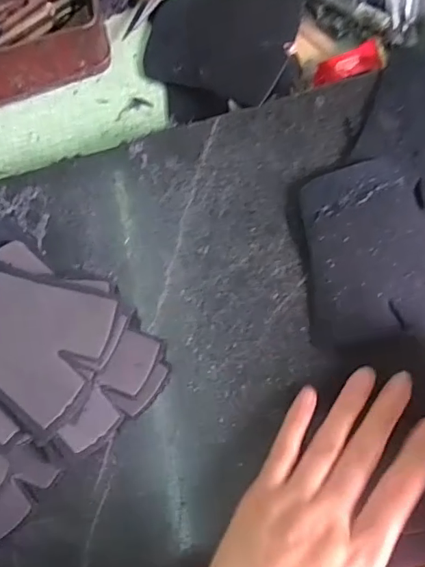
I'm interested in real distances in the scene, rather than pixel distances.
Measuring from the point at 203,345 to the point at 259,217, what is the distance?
0.289ft

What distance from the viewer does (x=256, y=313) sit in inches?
12.13

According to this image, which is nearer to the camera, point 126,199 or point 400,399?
point 400,399

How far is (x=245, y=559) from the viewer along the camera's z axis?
0.234 meters

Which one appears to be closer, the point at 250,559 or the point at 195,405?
the point at 250,559

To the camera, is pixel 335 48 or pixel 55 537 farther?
pixel 335 48

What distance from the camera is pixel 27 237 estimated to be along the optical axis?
321 millimetres

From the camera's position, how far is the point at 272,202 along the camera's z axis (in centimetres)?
32.2

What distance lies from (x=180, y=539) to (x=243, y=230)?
0.196m

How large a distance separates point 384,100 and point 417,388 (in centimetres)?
17.6

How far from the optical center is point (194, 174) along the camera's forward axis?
0.328m

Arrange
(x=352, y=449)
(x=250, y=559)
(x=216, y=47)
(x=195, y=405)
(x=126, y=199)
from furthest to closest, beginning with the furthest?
(x=216, y=47) > (x=126, y=199) > (x=195, y=405) > (x=352, y=449) > (x=250, y=559)

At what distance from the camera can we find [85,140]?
36.6 centimetres

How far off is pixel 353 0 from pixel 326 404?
0.851 feet

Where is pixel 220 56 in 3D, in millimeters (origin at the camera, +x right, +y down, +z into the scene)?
(4, -149, 356)

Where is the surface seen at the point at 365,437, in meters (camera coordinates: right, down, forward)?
(0.085, 0.087, 0.270)

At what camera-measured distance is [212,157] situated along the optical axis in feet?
1.082

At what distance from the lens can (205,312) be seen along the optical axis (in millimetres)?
309

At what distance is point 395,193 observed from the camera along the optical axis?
12.27 inches

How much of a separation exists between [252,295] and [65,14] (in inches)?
9.16

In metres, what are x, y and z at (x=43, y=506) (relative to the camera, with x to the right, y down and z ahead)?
(-0.107, 0.142, 0.284)

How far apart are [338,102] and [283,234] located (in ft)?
0.295

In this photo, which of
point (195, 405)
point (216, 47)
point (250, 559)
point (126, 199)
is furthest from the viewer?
point (216, 47)
